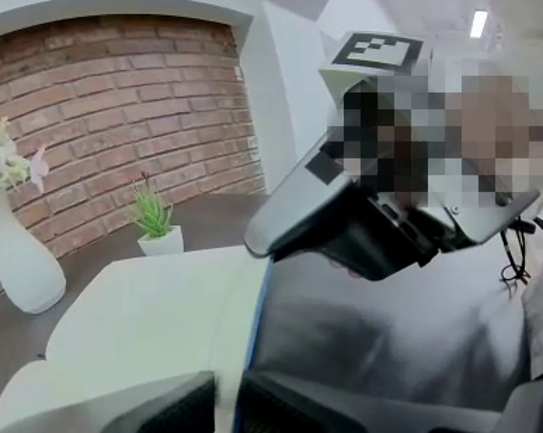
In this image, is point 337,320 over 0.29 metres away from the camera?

No.

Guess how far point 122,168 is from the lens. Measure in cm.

56.3 centimetres.

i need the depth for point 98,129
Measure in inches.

19.6 inches.

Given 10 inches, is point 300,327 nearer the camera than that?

Yes.

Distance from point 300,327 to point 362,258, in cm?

7.3 centimetres.

